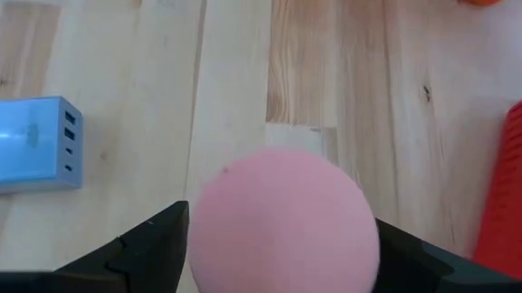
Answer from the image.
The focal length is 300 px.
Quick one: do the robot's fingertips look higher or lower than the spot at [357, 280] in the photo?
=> Higher
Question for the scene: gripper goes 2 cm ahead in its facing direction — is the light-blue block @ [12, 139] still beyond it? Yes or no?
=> Yes
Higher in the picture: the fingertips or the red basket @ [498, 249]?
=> The fingertips
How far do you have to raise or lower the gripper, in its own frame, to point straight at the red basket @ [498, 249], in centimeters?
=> Down 3.5 cm
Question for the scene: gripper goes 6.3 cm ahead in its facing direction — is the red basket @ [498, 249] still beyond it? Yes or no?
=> No
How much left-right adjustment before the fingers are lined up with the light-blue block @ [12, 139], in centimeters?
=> Left 11.9 cm
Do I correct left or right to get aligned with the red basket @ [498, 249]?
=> Right
